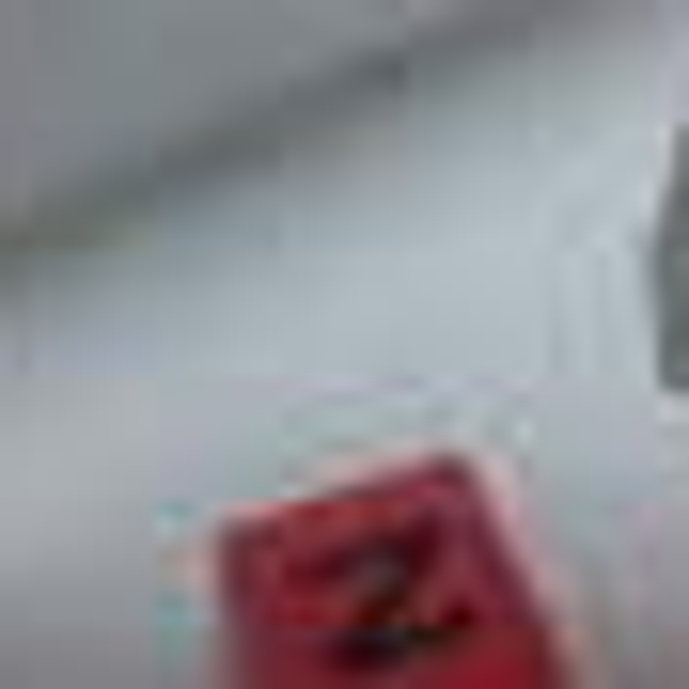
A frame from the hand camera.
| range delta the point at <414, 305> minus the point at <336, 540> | 5.9 centimeters |
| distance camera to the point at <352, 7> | 28.1 centimeters |
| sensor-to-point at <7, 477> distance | 25.5 centimeters |
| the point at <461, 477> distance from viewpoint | 21.8 centimeters |
